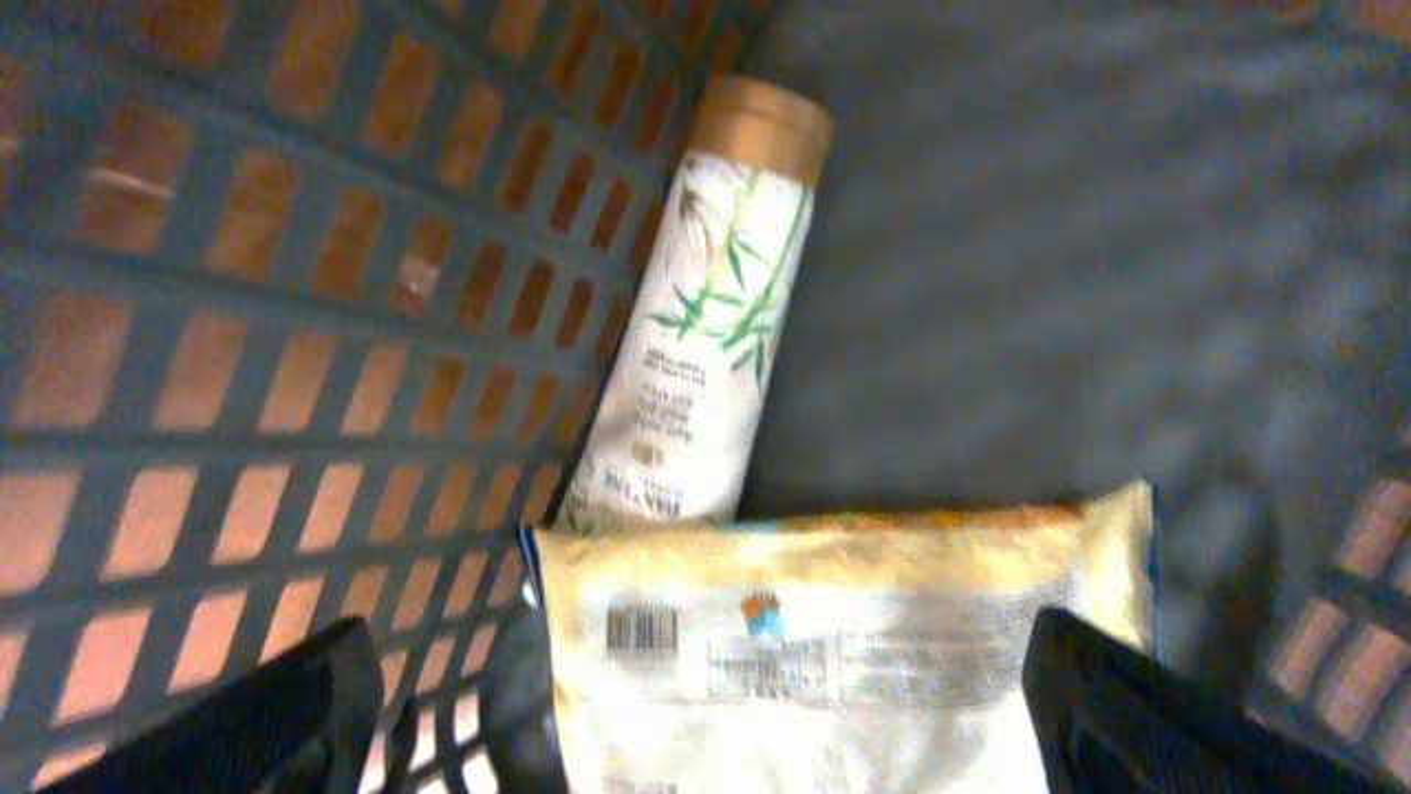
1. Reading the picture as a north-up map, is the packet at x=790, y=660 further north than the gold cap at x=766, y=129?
No.
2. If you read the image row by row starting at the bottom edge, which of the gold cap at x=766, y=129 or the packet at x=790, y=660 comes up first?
The packet.
